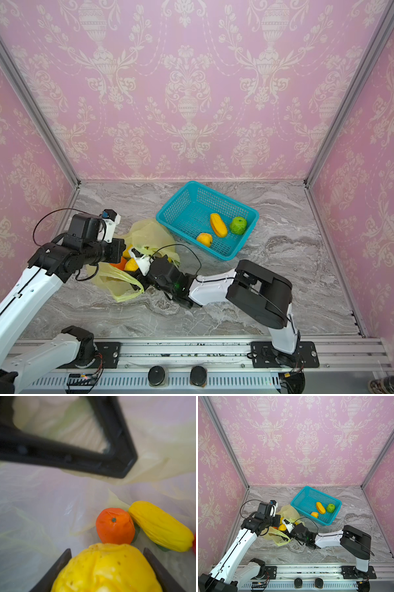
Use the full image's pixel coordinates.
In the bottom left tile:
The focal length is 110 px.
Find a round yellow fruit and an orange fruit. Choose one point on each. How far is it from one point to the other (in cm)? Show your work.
Round yellow fruit: at (106, 570), depth ≈ 6.0 cm
Orange fruit: at (114, 526), depth ≈ 19.1 cm
Gap in the image plane ≈ 2.2 cm
Depth gap = 19.1 - 6.0 = 13.1 cm
Total distance = √(gap in the image plane² + depth gap²) = √(2.2² + 13.1²) = 13.3 cm
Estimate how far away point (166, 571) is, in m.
0.068
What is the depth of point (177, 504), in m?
0.263
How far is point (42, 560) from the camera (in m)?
0.236
